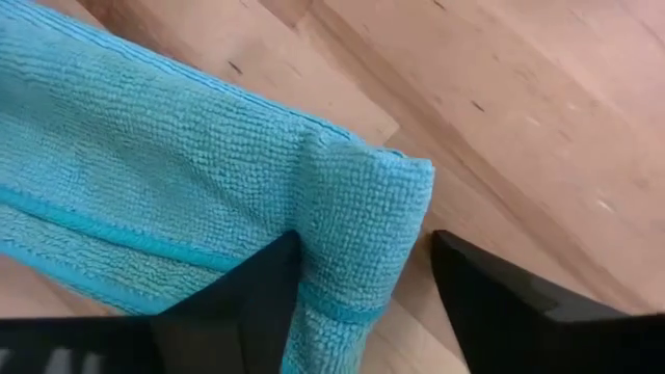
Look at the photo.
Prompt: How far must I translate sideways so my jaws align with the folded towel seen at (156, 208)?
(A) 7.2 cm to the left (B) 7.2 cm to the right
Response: (A)

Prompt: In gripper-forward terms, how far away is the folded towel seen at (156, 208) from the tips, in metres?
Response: 0.007 m

